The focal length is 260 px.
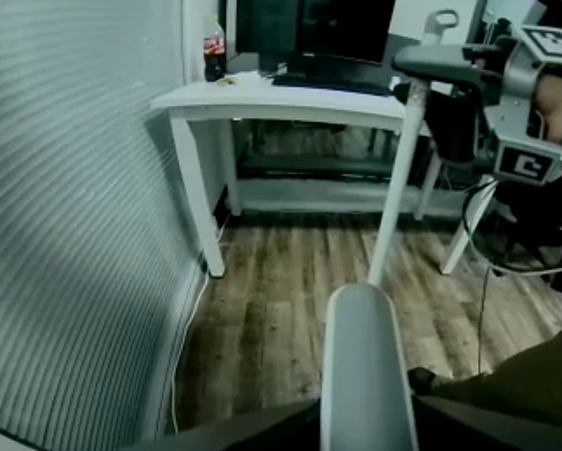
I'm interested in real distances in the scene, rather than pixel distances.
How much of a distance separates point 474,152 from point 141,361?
0.948 m

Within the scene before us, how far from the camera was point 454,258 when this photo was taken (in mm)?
1078

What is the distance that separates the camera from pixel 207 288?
3.810 feet

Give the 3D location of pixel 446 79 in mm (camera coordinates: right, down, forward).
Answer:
(143, -148, 207)

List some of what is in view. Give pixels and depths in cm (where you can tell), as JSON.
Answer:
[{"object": "white desk", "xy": [282, 103], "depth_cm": 76.6}, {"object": "white dustpan handle", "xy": [367, 430]}]

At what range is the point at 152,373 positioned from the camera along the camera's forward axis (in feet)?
2.547

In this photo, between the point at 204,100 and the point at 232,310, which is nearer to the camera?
the point at 204,100

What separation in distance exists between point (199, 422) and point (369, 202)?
56.60 inches

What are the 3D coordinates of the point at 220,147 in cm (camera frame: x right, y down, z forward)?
(-33.8, -42.7, 150.2)

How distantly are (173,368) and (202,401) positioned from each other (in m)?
0.165

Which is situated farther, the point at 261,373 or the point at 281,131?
the point at 281,131

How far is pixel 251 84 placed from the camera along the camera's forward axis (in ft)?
3.121

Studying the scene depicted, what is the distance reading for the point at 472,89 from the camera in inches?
7.77

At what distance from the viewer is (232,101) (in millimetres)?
773

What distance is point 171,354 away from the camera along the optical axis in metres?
0.884

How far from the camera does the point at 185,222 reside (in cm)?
116.5

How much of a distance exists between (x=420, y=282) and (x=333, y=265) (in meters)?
0.437

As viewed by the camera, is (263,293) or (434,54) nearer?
(434,54)
